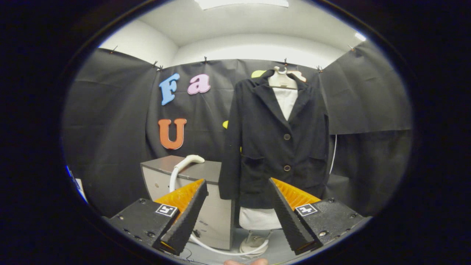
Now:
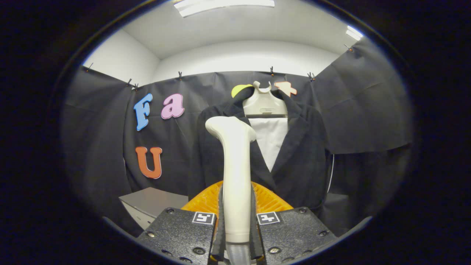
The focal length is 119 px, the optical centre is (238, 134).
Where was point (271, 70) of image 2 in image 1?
[284, 60]
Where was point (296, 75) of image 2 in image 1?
[306, 66]
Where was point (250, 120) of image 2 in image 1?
[273, 88]
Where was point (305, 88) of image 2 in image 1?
[313, 78]
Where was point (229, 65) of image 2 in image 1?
[248, 54]
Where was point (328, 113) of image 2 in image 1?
[331, 99]
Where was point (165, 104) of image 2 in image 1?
[191, 82]
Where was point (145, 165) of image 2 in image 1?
[167, 136]
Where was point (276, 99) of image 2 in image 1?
[289, 78]
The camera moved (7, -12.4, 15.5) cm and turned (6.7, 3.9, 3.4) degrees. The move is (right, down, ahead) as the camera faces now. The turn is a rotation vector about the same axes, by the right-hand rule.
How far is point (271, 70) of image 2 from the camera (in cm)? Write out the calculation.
Same point in image 1: (284, 60)
Lens distortion: too large to triangulate
Estimated depth ~ 87.3 cm
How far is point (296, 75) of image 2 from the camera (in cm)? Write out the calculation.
Same point in image 1: (306, 66)
Lens distortion: too large to triangulate
Estimated depth ~ 86.2 cm
